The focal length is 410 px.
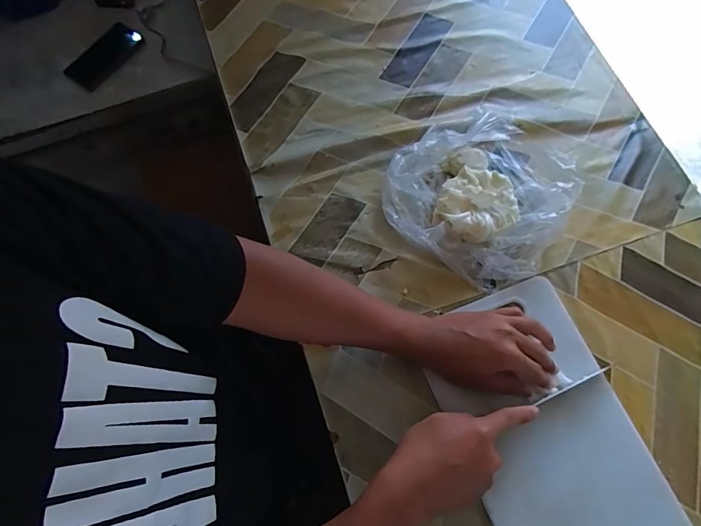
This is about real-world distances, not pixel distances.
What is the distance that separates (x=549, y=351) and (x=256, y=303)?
1.154ft

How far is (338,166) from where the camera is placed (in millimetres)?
586

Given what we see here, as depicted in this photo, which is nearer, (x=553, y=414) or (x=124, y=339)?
(x=124, y=339)

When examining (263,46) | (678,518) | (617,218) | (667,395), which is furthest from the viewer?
(263,46)

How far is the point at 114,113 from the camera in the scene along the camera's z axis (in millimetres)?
843

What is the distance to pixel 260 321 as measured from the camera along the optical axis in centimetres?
41.3

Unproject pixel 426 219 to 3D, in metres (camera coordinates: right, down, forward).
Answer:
(0.102, -0.059, 0.551)

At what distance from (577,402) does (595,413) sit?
2.1 centimetres

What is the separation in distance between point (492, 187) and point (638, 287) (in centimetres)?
23.6

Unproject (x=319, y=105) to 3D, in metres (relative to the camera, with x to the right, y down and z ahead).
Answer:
(-0.046, -0.236, 0.616)

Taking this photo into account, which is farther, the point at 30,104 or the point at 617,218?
the point at 30,104

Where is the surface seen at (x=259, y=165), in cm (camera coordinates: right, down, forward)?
(-12.7, -13.5, 57.2)

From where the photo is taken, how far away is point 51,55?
0.86 metres

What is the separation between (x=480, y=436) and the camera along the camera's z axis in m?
0.39

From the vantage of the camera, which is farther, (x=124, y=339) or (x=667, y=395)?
(x=667, y=395)

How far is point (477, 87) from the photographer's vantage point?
63.5cm

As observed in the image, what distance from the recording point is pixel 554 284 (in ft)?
1.77

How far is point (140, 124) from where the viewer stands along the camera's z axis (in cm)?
86.8

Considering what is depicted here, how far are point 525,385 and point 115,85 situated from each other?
0.94 m

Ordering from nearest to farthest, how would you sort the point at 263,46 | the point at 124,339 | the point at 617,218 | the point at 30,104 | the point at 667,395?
the point at 124,339 < the point at 667,395 < the point at 617,218 < the point at 263,46 < the point at 30,104

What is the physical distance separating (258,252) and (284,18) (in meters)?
0.47

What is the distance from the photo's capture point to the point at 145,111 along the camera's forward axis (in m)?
0.86

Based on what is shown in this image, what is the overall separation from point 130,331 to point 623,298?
568 mm
